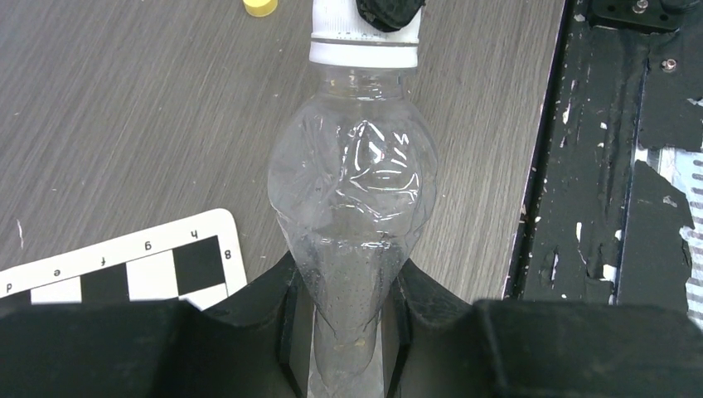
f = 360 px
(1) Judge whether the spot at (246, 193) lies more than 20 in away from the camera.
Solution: No
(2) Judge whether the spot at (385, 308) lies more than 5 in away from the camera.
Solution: No
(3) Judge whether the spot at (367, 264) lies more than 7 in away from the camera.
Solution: No
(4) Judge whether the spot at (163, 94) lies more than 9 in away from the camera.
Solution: Yes
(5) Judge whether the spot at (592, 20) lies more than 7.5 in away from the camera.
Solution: Yes
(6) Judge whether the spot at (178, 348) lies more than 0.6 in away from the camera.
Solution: Yes
